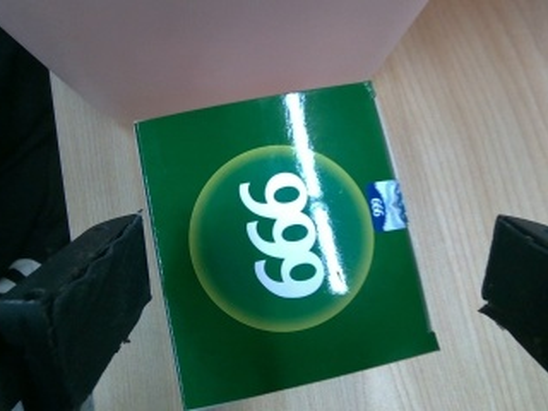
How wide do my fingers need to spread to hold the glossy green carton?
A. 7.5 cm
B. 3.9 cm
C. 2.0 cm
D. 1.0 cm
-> A
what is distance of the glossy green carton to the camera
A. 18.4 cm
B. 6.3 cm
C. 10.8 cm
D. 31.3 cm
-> C
